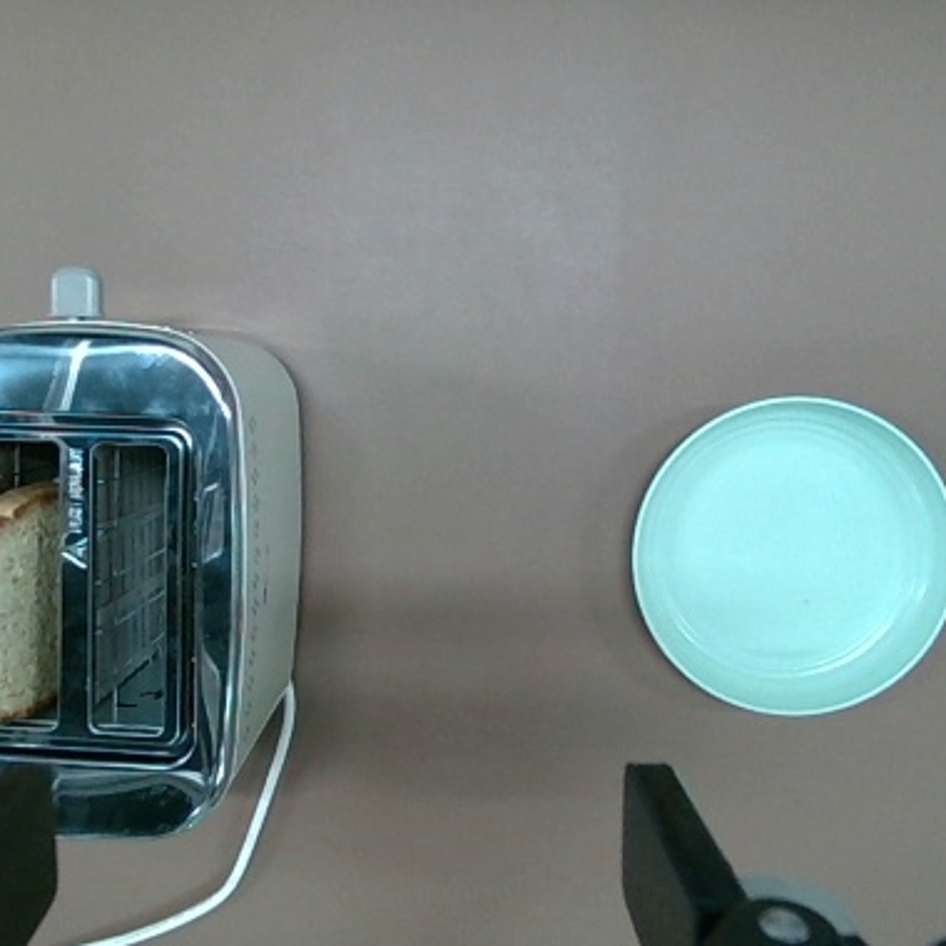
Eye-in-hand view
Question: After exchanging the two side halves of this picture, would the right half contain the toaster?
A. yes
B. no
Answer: A.

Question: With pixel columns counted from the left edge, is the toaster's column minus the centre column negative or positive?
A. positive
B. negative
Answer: B.

